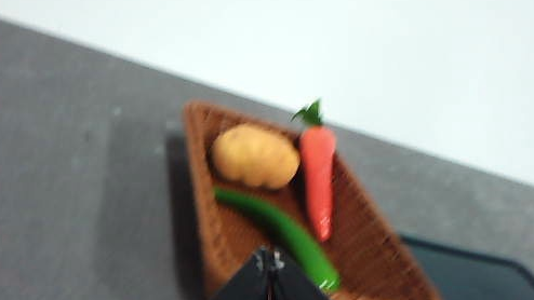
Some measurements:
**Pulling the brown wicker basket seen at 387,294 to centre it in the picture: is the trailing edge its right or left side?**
right

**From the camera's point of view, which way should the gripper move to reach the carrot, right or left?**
right

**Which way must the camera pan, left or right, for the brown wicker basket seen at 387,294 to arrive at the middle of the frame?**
right

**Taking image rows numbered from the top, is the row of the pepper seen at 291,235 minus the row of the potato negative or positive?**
positive

